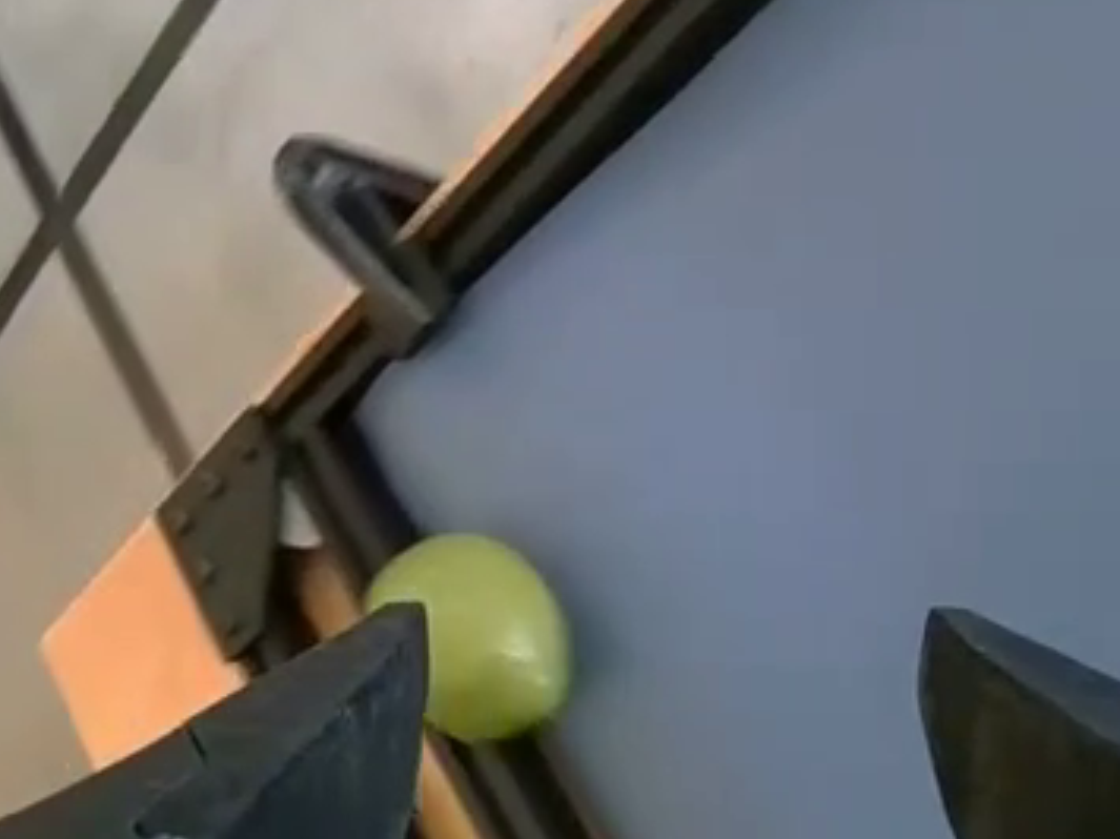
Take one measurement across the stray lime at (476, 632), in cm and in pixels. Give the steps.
Physical size ≈ 5.6 cm
Opposite edges: (427, 537), (527, 730)
Apparent size = √((527 - 427)² + (730 - 537)²) = 217 px
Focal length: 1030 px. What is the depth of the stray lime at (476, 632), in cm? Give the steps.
Distance from the camera = focal length · physical size / apparent size = 1030 · 5.6 / 217 = 26.6 cm
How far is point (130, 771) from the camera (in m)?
0.070
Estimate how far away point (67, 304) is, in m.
1.805
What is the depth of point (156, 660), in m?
0.375
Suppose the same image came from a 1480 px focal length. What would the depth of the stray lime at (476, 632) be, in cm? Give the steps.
Distance from the camera = focal length · physical size / apparent size = 1480 · 5.6 / 217 = 38.2 cm
